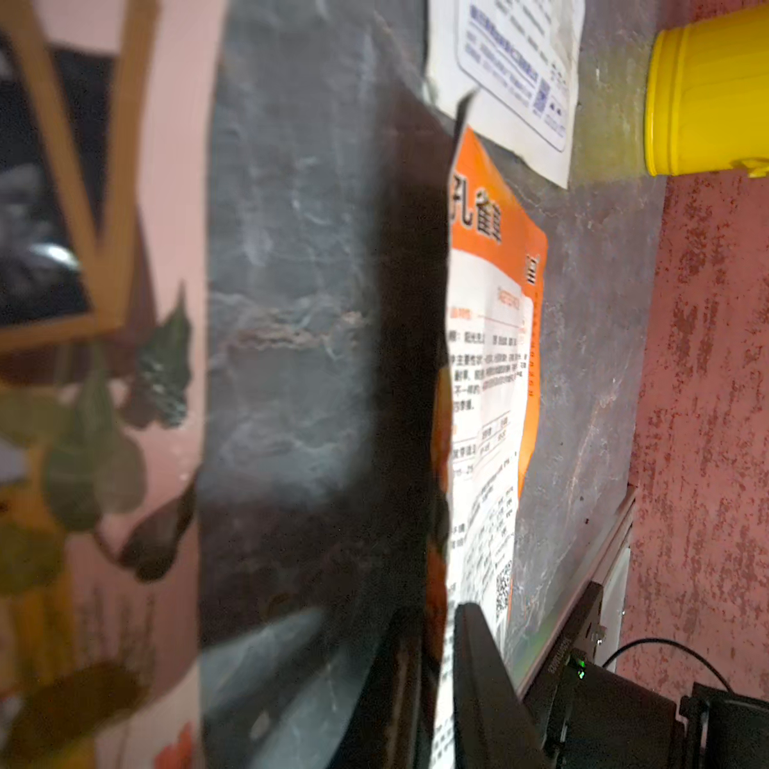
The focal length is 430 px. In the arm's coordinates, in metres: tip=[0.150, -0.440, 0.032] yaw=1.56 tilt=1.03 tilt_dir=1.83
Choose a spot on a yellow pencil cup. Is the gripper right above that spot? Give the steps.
Yellow pencil cup: at (757, 78)
Spot straight below the gripper: (368, 591)
Offset right in the image ≈ 0.293 m
Offset up in the image ≈ 0.178 m
Image right, in the arm's axes = (cos(yaw), sin(yaw)) = (cos(1.56), sin(1.56)) = (0.011, 1.000)
Image up, in the arm's axes = (-sin(yaw), cos(yaw)) = (-1.000, 0.011)
Move = offset right · image right + offset up · image up = 0.293 · (0.011, 1.000) + 0.178 · (-1.000, 0.011) = (-0.175, 0.295) m
Goal = tip + move = (0.150, -0.440) + (-0.175, 0.295) = (-0.025, -0.145) m
Length of the move = √((-0.175)² + 0.295²) = 0.343 m
Lined up (within 0.02 m)? 0.343 ≥ 0.02, so no
